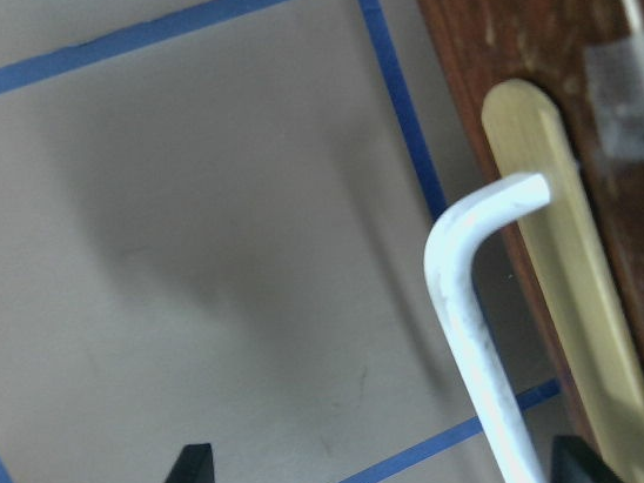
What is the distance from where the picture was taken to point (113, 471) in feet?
0.846

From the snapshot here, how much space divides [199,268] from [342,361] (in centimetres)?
8.5

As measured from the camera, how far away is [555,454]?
0.138 m

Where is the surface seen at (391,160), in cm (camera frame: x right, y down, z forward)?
(3.5, -4.0, 27.1)

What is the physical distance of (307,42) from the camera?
0.259 m

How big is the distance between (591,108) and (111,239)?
20.2 centimetres

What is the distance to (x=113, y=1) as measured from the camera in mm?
242

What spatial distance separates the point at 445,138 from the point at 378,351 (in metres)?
0.114

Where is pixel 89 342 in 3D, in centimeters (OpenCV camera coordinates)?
(-10.6, 4.6, 25.1)

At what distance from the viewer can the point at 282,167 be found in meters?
0.261

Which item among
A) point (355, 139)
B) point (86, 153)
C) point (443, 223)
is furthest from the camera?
point (355, 139)

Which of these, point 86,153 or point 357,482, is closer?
point 86,153

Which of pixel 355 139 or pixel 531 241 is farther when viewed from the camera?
pixel 355 139

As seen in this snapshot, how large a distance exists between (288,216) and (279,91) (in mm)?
59

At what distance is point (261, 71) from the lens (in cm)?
25.6

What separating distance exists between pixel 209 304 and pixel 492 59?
16.9 centimetres

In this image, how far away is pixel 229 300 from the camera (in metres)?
0.261

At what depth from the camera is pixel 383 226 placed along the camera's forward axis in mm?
273

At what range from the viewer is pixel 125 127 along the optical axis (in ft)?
0.810

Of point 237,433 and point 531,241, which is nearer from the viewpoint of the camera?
point 531,241

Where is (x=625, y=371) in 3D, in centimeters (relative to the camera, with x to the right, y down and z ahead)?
(8.4, 3.6, 14.7)

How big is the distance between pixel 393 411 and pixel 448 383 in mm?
33

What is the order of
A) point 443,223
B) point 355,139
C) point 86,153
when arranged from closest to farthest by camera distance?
1. point 443,223
2. point 86,153
3. point 355,139
